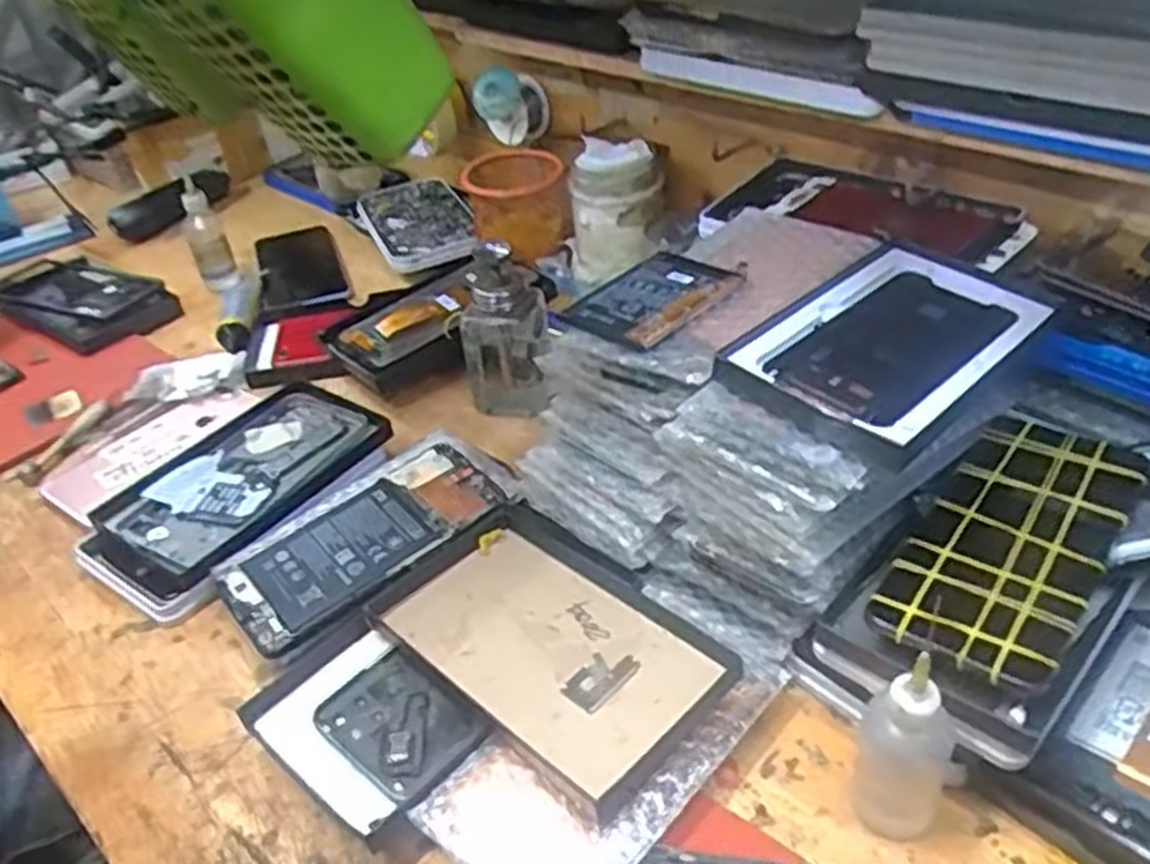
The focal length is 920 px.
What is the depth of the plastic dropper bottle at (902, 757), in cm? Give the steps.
Opposite edges: (927, 652), (883, 836)
True size across the view ≈ 8.0 cm
Apparent size = √((927 − 883)² + (836 − 652)²) = 189 px
Depth = focal length × true size ÷ apparent size = 920 × 8.0 ÷ 189 = 38.9 cm
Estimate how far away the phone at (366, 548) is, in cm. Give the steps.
Opposite edges: (236, 623), (487, 456)
True size across the view ≈ 18.0 cm
Apparent size = √((487 − 236)² + (623 − 456)²) = 301 px
Depth = focal length × true size ÷ apparent size = 920 × 18.0 ÷ 301 = 55.0 cm
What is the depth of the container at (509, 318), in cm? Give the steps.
Opposite edges: (501, 242), (505, 416)
True size across the view ≈ 12.6 cm
Apparent size = √((505 − 501)² + (416 − 242)²) = 174 px
Depth = focal length × true size ÷ apparent size = 920 × 12.6 ÷ 174 = 66.6 cm
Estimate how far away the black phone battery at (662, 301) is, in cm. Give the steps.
Opposite edges: (558, 315), (743, 278)
True size across the view ≈ 10.3 cm
Apparent size = √((743 − 558)² + (315 − 278)²) = 189 px
Depth = focal length × true size ÷ apparent size = 920 × 10.3 ÷ 189 = 50.1 cm
